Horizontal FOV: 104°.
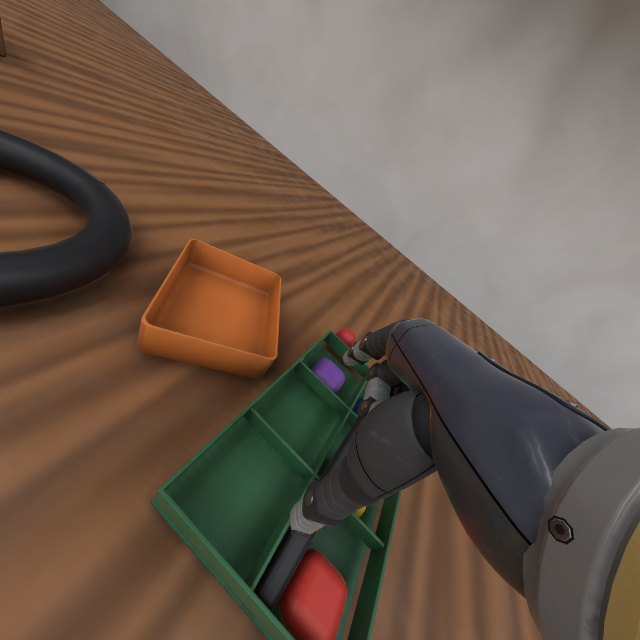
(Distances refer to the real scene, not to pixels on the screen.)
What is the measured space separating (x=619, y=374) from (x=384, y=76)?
187.7 centimetres

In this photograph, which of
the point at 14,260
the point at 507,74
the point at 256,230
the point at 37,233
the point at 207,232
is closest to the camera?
the point at 14,260

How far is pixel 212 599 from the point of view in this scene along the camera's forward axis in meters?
0.166

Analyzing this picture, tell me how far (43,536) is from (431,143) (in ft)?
5.235

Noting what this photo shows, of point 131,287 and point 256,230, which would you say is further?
point 256,230

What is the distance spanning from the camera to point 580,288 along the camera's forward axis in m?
1.196

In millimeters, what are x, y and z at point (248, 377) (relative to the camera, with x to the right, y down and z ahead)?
(-83, 66, 289)

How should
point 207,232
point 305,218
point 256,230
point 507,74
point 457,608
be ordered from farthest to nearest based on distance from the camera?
point 507,74 > point 305,218 > point 256,230 > point 207,232 > point 457,608

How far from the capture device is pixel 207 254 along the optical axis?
1.127 feet

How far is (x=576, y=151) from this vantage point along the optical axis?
3.356ft

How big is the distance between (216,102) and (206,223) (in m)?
1.010

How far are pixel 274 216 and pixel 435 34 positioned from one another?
119.5cm

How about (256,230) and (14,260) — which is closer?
(14,260)

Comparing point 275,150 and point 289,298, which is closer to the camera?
point 289,298

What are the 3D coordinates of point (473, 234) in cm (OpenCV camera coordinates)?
(78.7, -43.8, 128.0)

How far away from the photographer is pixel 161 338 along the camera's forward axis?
0.752ft

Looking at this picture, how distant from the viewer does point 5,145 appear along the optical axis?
27.2cm

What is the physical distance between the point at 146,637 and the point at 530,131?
1660 mm

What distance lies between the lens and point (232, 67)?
4.642 ft

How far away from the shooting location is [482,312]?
1.413m

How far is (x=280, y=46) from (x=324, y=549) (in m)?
1.938

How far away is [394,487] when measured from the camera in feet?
0.312

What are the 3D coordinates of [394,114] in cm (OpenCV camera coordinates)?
(36.1, -99.7, 121.0)
